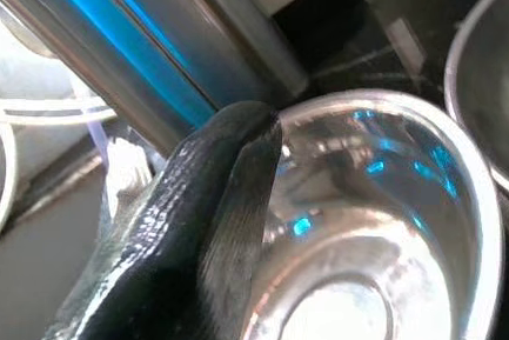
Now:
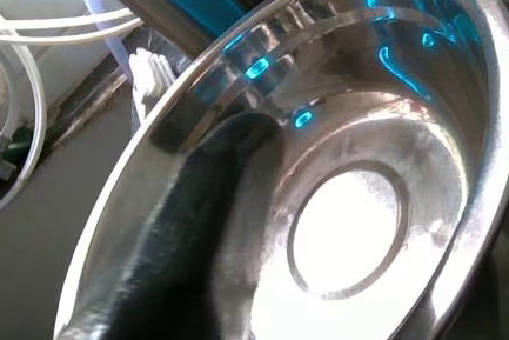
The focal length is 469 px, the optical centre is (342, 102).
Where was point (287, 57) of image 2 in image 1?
hidden
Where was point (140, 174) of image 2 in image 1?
hidden
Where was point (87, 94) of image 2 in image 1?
[60, 172]
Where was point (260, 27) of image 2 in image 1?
hidden
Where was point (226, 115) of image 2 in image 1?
hidden
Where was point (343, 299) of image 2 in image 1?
out of view
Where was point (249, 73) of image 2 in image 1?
hidden
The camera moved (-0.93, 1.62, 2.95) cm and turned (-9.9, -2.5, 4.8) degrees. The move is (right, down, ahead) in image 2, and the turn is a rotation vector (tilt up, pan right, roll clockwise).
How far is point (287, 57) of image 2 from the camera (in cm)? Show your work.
Same point in image 1: hidden, so can't triangulate
Depth by eye ≈ 16.6 cm
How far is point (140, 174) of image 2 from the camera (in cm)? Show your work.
Same point in image 1: hidden, so can't triangulate
Depth by eye ≈ 16.2 cm
